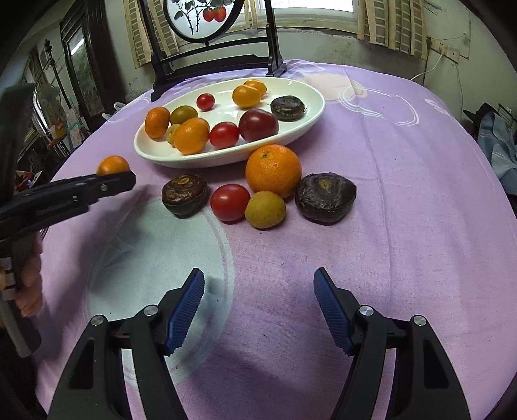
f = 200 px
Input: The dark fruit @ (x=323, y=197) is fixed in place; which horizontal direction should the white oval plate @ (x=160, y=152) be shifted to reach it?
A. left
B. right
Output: B.
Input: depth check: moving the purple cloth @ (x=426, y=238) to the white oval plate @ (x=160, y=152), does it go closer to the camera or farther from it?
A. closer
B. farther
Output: B.
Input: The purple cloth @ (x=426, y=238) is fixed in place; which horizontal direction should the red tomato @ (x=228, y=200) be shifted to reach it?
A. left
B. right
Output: B.
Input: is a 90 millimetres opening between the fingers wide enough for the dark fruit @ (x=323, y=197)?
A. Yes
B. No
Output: A.
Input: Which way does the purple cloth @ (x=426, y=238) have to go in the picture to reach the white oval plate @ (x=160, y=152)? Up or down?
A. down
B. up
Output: B.
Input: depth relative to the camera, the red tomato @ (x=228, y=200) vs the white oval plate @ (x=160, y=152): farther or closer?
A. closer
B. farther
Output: A.
